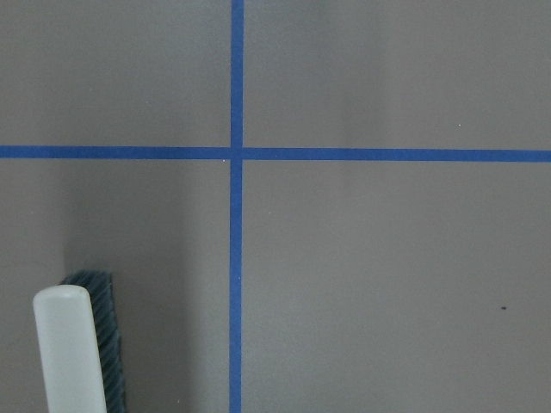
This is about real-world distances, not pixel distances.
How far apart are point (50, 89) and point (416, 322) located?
35.4 centimetres

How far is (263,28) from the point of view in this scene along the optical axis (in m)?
0.32

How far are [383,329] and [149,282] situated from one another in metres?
0.20

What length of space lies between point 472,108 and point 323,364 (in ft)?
0.81

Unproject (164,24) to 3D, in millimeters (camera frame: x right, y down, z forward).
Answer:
(-89, -144, 316)

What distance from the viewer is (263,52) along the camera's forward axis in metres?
0.32

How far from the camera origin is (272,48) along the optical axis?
32.1cm

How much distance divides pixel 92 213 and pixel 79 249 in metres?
0.03

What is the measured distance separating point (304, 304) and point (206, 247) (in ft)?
0.31

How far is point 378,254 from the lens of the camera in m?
0.33

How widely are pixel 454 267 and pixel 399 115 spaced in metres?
0.14

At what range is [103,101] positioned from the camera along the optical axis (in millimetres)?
317

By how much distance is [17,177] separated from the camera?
31.6 cm

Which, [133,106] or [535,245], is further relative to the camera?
[535,245]

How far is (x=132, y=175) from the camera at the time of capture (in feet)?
1.05

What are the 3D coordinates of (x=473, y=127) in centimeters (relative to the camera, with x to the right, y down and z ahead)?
(16.4, -6.5, 33.2)

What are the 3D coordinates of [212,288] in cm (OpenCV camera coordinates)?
(-5.3, 6.9, 32.9)

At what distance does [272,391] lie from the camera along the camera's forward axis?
13.17 inches

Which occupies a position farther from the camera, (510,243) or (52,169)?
(510,243)

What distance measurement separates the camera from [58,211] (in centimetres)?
31.9
